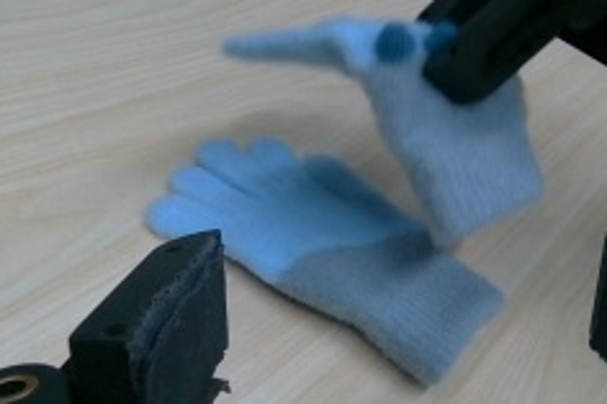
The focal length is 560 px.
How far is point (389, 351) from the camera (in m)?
0.185
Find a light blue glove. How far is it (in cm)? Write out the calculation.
Pixel: (315, 232)
Opposite edges: (194, 167), (478, 328)
Apparent span = √((478 - 194)² + (328 - 167)²) = 326 px
Actual span ≈ 12.7 cm
Distance = focal length · actual span / apparent span = 560 · 12.7 / 326 = 21.8 cm
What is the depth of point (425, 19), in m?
0.178
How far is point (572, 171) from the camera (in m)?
0.326
